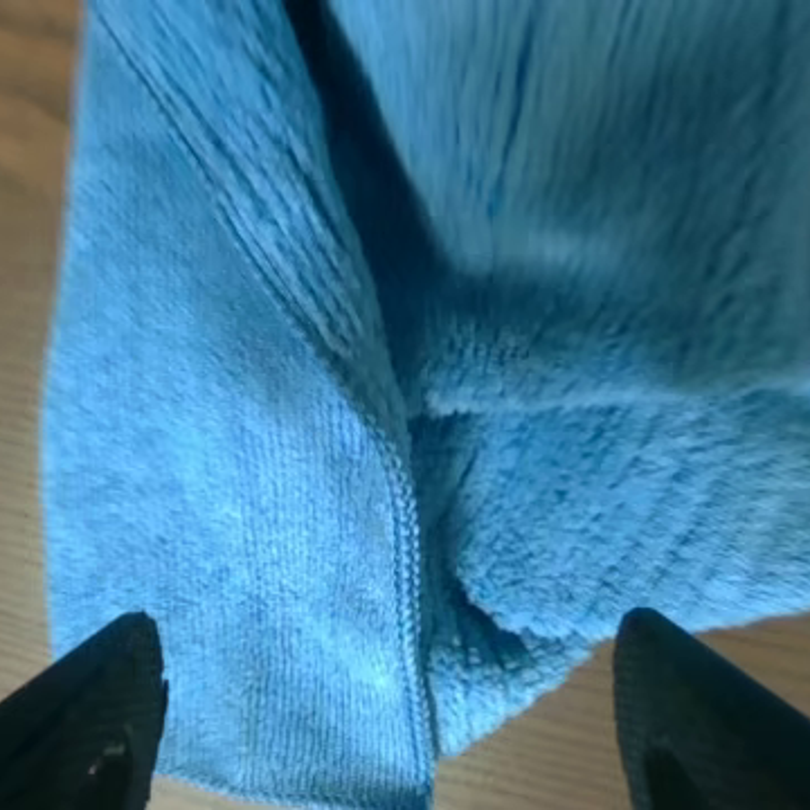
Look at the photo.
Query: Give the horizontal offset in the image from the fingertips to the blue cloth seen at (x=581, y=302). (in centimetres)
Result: The left/right gap between the gripper fingers and the blue cloth measures 4.0 cm right.
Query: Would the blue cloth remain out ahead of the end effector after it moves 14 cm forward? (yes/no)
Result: no
